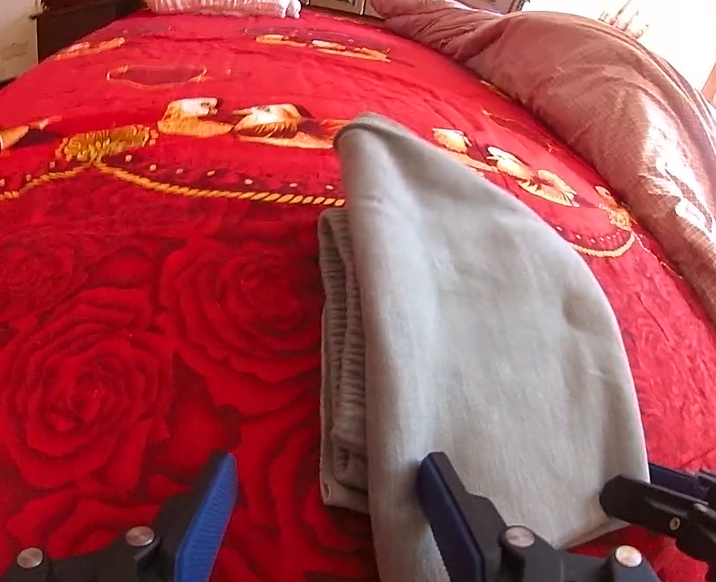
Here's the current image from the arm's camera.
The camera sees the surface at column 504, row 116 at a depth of 68.0 centimeters.
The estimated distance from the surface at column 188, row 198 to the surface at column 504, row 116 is 67.4 centimeters.
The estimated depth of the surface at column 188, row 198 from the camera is 21.3 centimeters.
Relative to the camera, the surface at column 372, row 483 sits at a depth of 10.8 centimeters.
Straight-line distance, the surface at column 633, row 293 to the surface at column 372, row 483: 34.1 centimeters.
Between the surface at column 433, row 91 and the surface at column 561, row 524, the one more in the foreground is the surface at column 561, row 524.
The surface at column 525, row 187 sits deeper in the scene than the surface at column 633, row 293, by 6.9 centimeters.
